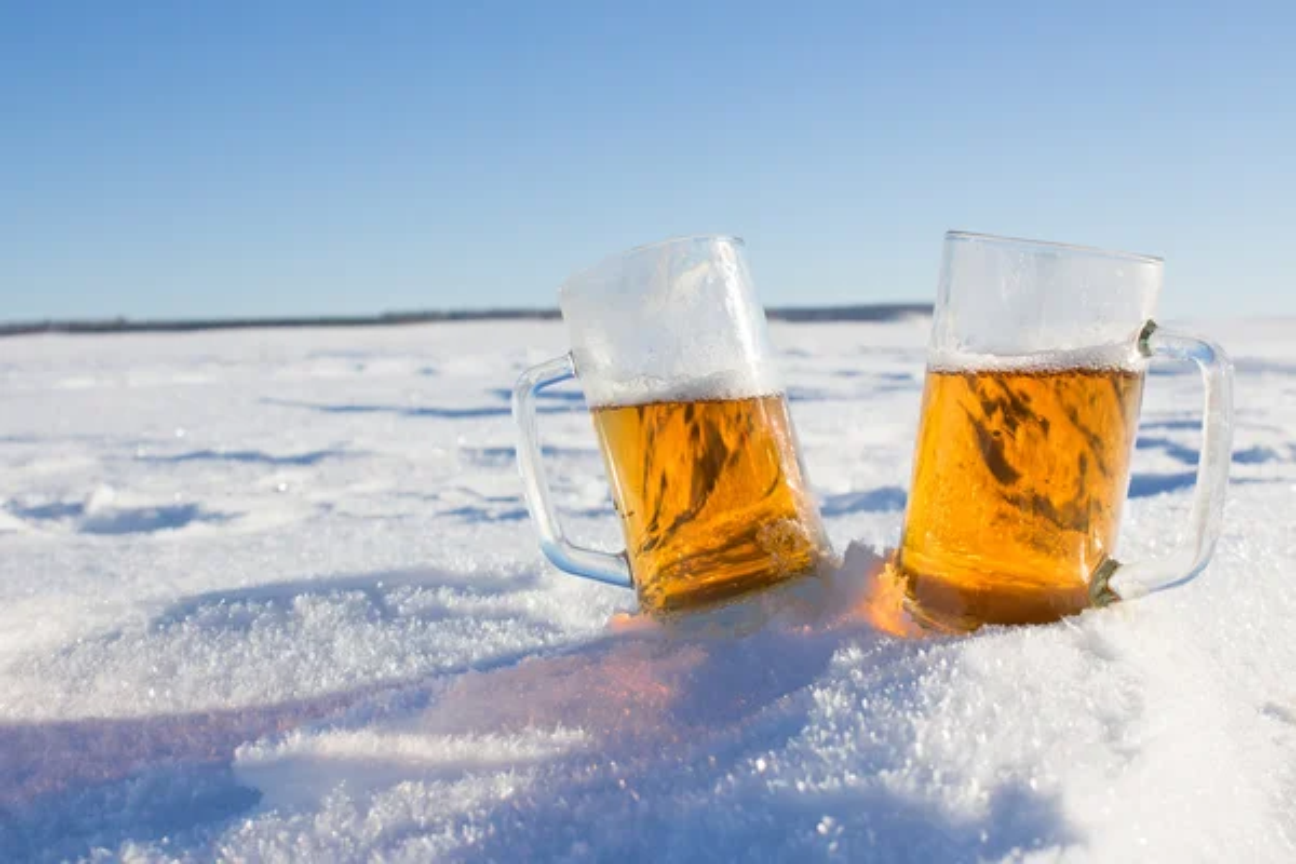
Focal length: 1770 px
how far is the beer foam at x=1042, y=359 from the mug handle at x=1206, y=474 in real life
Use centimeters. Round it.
It comes to 9 cm.
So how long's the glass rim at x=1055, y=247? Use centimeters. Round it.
About 8 cm, I think.
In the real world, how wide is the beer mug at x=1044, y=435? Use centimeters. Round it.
Approximately 12 cm.
